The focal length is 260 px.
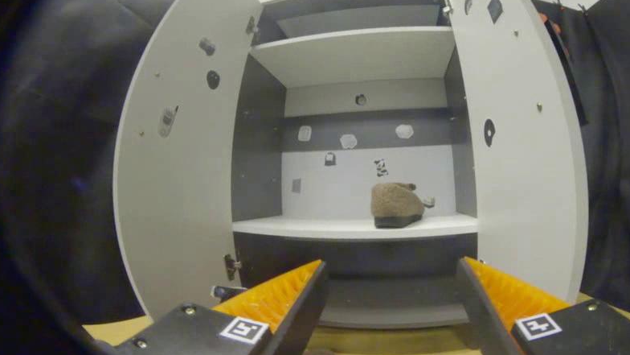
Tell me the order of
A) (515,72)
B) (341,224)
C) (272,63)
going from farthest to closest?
(272,63)
(341,224)
(515,72)

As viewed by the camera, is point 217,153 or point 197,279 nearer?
point 197,279

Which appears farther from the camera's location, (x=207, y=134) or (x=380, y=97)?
(x=380, y=97)

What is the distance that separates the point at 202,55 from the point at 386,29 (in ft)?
1.284

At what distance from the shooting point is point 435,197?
0.643 meters

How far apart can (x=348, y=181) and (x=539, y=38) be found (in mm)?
629

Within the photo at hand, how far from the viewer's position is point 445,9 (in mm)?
393

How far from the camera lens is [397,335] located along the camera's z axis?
0.471m

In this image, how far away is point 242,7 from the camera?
1.541ft

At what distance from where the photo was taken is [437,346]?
0.386 meters

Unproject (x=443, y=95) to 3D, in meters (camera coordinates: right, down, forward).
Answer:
(0.366, -0.275, 0.648)

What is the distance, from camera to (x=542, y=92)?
0.483 ft

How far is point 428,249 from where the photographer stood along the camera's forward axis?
627mm

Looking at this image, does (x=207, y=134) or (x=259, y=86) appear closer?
(x=207, y=134)

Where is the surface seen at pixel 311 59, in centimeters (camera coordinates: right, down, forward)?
(-2.7, -34.6, 61.8)

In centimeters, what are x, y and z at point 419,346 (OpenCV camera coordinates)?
(17.9, 41.6, 40.4)

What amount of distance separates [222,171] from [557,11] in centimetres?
146.2

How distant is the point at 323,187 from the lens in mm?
755

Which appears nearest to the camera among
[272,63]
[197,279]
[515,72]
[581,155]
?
[581,155]

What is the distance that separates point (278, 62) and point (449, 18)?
1.488 feet

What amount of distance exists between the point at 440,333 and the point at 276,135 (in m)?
0.737

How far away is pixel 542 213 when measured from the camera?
0.539 ft

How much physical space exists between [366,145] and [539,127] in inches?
22.16
